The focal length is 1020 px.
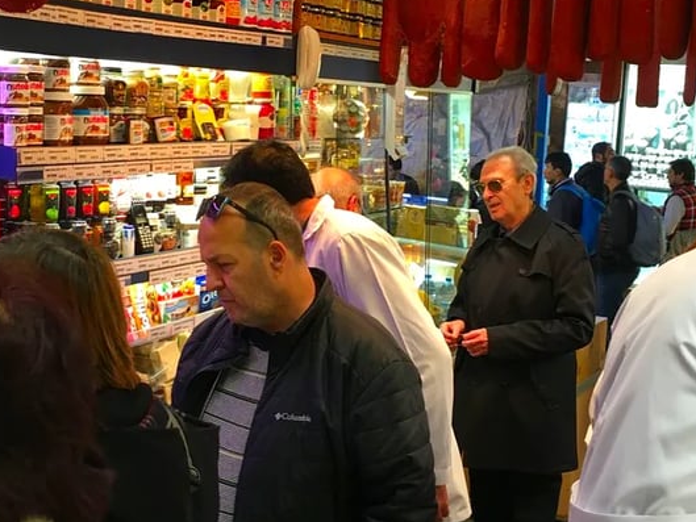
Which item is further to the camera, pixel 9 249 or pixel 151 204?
pixel 151 204

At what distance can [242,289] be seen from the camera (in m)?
2.19

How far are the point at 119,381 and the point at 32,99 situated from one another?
1940 millimetres

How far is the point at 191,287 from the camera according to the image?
167 inches

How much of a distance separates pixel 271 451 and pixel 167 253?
2.01 m

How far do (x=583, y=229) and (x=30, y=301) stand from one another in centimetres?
772

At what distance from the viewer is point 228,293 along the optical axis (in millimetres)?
2204

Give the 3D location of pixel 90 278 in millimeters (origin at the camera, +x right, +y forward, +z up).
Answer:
(-421, 1653, -28)

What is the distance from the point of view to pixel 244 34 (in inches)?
165

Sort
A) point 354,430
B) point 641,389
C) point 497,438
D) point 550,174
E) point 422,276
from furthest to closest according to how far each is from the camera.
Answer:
point 550,174
point 422,276
point 497,438
point 354,430
point 641,389

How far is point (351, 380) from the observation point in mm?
2150

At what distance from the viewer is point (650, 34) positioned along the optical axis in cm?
261

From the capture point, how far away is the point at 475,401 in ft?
13.4

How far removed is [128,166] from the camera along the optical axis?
3.70 metres

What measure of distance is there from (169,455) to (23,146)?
1.91 metres

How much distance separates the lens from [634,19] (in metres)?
2.56

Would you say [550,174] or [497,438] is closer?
[497,438]

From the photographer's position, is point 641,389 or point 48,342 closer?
point 48,342

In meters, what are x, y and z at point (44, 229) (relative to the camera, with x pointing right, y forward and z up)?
(-0.54, 1.78, 0.06)

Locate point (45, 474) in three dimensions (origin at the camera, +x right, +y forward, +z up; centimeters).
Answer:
(-30, 102, -21)

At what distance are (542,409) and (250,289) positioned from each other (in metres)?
2.09

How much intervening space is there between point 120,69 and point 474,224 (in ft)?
10.9

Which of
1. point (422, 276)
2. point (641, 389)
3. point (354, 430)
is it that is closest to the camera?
point (641, 389)
